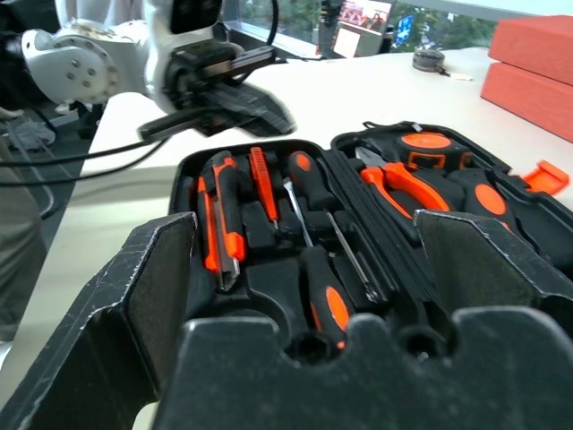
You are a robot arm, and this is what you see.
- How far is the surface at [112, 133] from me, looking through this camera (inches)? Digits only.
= 17.2
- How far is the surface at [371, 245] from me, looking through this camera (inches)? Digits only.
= 9.5
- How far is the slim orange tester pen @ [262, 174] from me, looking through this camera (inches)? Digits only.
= 12.2
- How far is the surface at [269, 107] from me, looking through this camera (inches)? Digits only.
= 9.0
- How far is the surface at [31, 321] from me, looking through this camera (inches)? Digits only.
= 8.6
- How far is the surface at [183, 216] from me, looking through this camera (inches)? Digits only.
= 3.7
